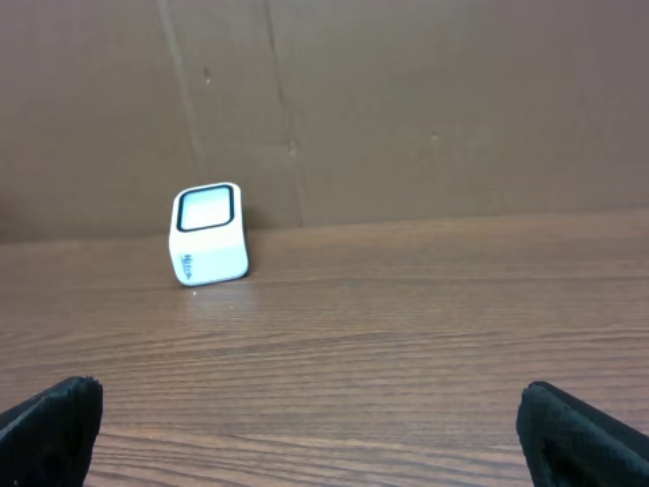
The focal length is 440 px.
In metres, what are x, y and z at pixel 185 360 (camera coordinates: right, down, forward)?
(-0.135, 0.113, 0.421)

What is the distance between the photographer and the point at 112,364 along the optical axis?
429mm

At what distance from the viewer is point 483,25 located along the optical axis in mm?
528

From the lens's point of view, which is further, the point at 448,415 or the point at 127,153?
the point at 127,153

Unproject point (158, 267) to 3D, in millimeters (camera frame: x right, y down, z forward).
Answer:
(-237, 34, 619)

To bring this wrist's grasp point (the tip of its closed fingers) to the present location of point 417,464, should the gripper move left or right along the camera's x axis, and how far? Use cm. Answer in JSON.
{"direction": "right", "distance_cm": 6.4}

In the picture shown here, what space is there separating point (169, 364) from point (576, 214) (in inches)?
21.31

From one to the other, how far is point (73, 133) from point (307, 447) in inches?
24.78

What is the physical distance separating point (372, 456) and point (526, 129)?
0.462 metres

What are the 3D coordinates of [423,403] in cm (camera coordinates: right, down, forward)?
(7.5, 12.2, 33.6)

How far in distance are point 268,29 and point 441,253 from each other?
0.366 metres

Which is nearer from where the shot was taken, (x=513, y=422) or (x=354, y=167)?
(x=513, y=422)

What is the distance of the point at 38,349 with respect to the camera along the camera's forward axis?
0.469m

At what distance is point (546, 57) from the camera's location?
1.748 ft

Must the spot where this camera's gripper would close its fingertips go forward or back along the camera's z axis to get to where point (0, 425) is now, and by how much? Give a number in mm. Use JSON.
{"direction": "back", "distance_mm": 27}

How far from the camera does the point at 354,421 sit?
32.9cm

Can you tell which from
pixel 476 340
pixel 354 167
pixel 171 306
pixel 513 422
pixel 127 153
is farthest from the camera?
pixel 127 153

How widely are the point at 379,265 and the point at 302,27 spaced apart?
32.1 centimetres

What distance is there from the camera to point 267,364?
40.0 centimetres

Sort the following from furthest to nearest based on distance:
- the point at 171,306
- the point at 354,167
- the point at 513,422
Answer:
1. the point at 354,167
2. the point at 171,306
3. the point at 513,422

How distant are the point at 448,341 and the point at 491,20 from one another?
1.267 feet

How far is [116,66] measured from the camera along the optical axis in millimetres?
625

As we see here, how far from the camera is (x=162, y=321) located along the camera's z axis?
1.608 feet

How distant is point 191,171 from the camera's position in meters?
0.681

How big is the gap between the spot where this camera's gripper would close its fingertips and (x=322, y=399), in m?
0.274

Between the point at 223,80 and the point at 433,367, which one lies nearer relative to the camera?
the point at 433,367

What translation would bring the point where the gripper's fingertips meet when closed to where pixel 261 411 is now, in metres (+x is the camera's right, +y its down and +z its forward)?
(-0.047, 0.100, 0.255)
